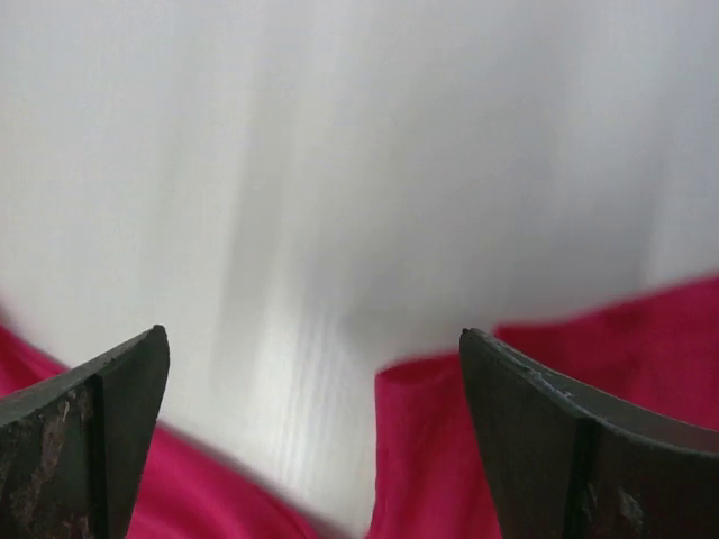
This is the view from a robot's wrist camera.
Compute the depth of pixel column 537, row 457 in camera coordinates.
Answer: around 0.100 metres
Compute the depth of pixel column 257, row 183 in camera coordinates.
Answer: around 0.202 metres
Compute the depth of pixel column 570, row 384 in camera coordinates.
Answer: around 0.103 metres
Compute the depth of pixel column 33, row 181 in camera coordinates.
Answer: around 0.268 metres
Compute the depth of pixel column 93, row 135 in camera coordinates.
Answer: around 0.249 metres
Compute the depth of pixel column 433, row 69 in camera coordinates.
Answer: around 0.174 metres
